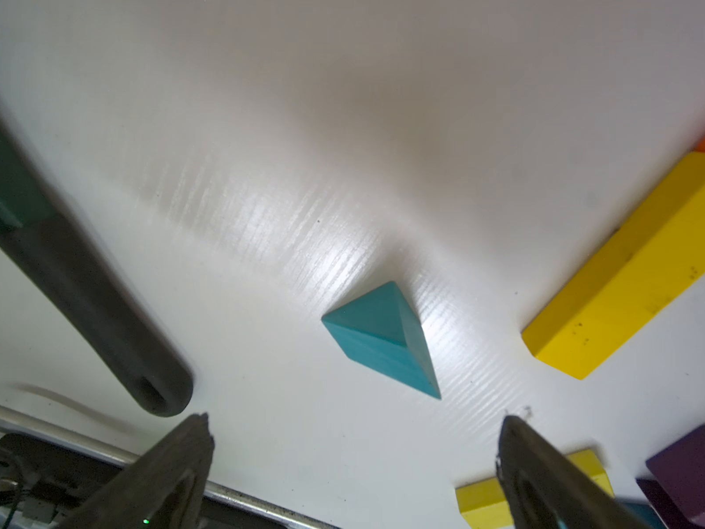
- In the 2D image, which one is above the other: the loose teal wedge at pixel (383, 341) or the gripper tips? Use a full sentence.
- The loose teal wedge at pixel (383, 341) appears above the gripper tips in the 2D image.
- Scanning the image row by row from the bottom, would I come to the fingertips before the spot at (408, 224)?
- Yes.
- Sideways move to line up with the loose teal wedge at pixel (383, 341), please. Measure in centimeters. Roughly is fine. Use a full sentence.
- Measured left/right from the fingertips, the loose teal wedge at pixel (383, 341) sits 1 centimeter to the right.
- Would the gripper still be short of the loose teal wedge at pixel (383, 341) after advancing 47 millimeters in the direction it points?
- no
